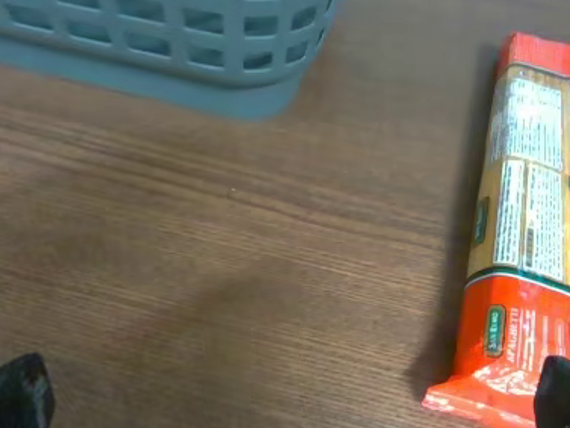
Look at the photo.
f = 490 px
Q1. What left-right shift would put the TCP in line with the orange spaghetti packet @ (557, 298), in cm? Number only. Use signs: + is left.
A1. -11.5

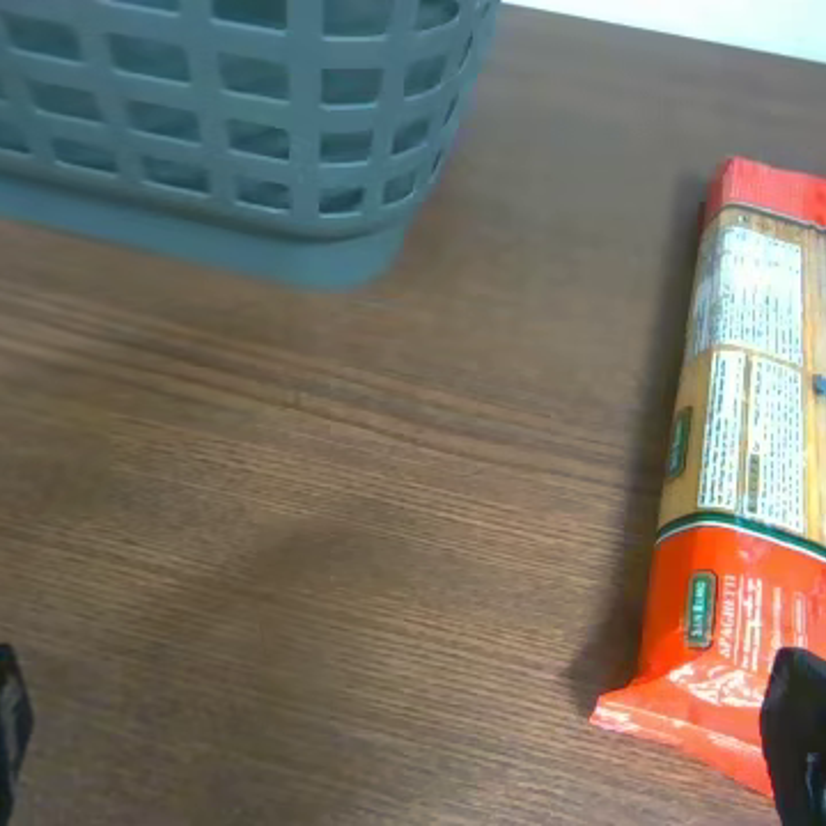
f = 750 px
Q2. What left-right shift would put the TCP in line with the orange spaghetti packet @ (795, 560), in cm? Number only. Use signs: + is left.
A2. -11.5

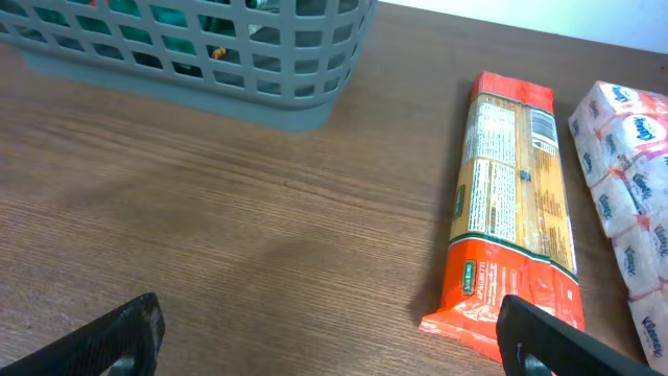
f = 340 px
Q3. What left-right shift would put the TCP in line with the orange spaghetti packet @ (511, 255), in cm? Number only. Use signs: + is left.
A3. -11.5

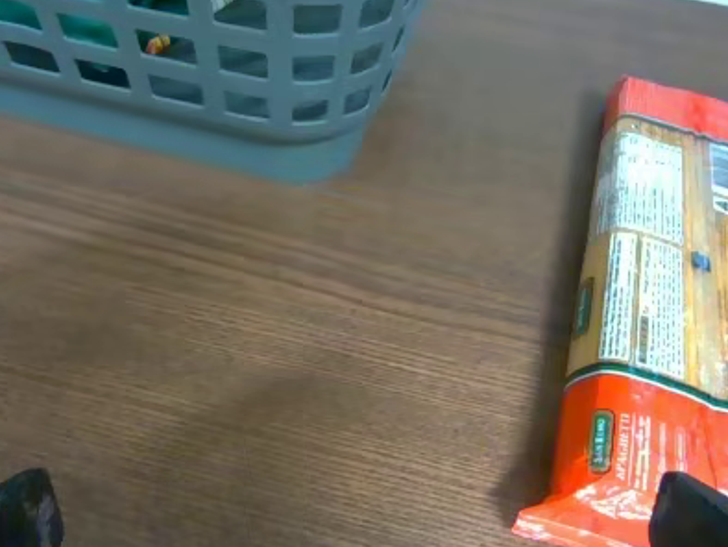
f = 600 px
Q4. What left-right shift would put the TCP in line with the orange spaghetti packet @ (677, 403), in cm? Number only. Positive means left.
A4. -11.5

